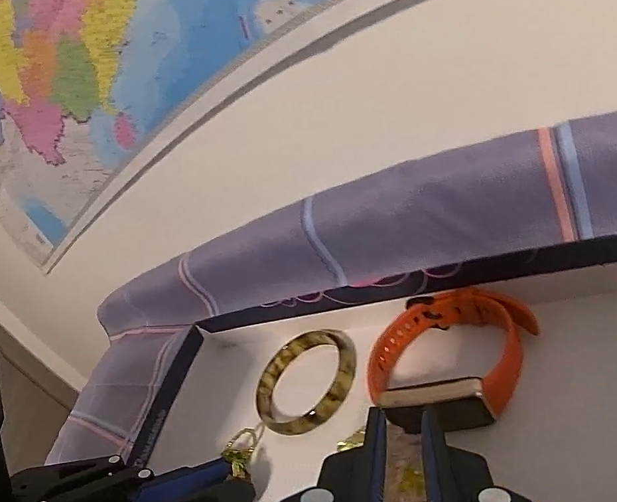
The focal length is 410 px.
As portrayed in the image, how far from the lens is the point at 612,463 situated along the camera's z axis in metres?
0.091

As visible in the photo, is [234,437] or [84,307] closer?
[234,437]

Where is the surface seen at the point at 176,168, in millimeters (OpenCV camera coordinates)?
(-115, -73, 337)

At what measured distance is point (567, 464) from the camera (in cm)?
10.2

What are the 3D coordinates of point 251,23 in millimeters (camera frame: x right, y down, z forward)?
(-42, -139, 221)

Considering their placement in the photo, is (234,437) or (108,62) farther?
(108,62)

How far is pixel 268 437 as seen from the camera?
205 millimetres

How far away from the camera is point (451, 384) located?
13.0 centimetres

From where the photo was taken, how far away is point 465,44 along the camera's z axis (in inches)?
7.19

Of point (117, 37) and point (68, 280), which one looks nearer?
point (117, 37)

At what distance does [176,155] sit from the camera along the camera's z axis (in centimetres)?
32.8

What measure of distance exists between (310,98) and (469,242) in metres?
0.133

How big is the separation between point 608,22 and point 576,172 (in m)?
0.085

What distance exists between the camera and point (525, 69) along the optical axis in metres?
0.176

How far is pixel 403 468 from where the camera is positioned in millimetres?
138

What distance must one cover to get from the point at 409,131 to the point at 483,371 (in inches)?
5.79

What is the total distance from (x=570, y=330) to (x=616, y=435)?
0.049 meters
